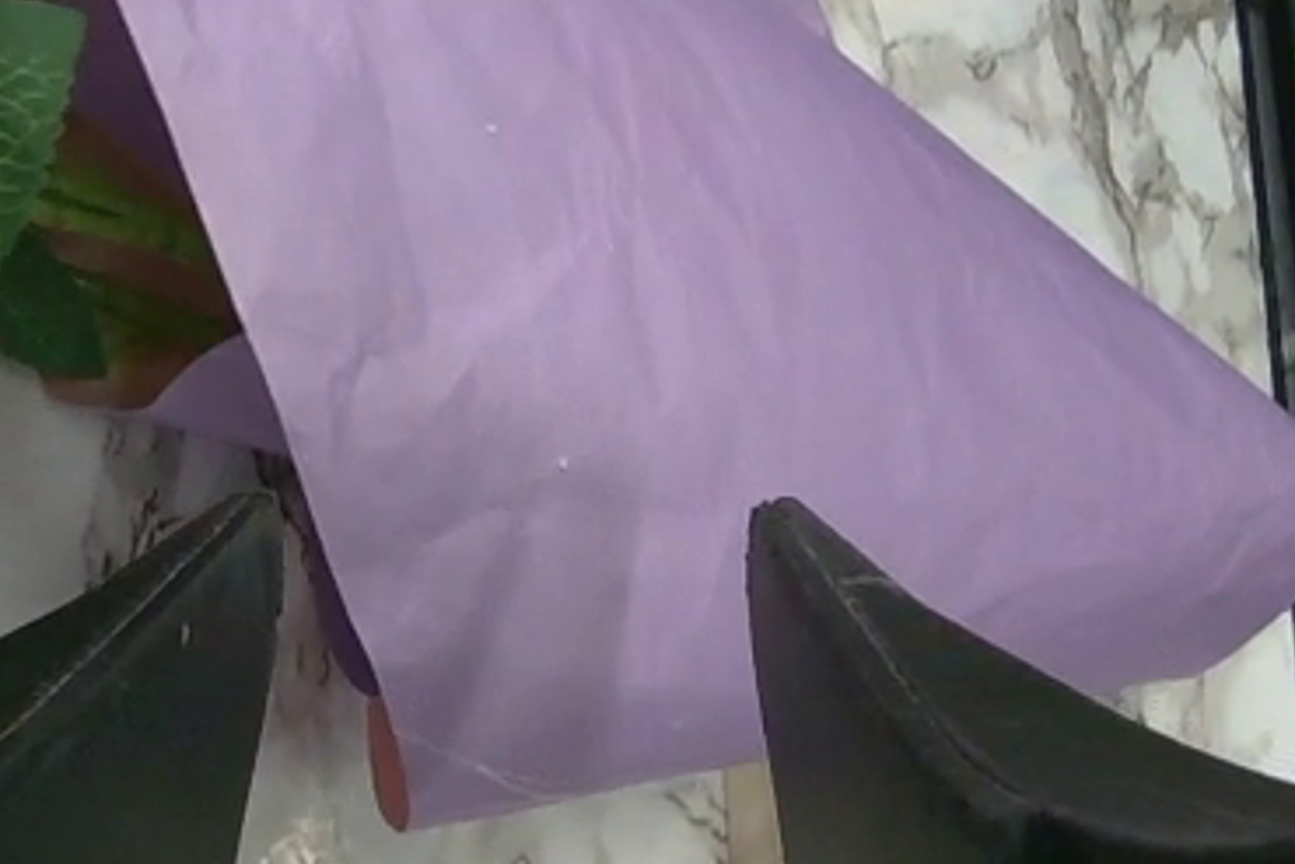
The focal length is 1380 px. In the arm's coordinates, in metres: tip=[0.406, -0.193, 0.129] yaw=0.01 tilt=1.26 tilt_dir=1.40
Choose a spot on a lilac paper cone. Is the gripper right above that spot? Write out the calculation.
Lilac paper cone: pixel (603, 271)
Where the gripper would land: (431, 566)
Gap right in the image ~ 0.020 m
Gap up in the image ~ 0.041 m
Image right, in the arm's axes = (cos(yaw), sin(yaw)) = (cos(0.01), sin(0.01)) = (1.000, 0.010)
Image up, in the arm's axes = (-sin(yaw), cos(yaw)) = (-0.010, 1.000)
Move = gap right * image right + gap up * image up = 0.020 * (1.000, 0.010) + 0.041 * (-0.010, 1.000) = (0.020, 0.041) m
Target = tip + move = (0.406, -0.193) + (0.020, 0.041) = (0.426, -0.152) m
Length of the move = sqrt(0.020**2 + 0.041**2) = 0.046 m
Lined up (within 0.02 m)? 0.046 >= 0.02, so no
